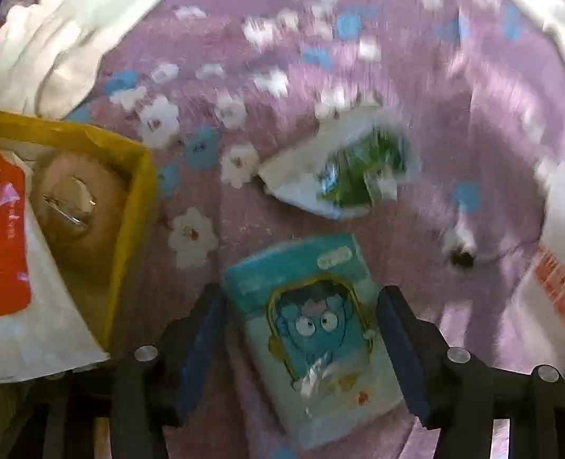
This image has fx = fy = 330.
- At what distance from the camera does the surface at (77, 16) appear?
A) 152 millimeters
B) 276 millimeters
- A
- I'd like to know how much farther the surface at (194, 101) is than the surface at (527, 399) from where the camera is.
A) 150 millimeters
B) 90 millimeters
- B
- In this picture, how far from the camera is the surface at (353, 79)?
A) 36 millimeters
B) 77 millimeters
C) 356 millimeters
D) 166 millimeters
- D
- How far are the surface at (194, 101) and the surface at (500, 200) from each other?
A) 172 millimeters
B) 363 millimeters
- A
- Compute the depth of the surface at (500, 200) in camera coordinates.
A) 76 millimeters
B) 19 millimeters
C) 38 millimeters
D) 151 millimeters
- D
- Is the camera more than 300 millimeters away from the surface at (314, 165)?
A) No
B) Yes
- A
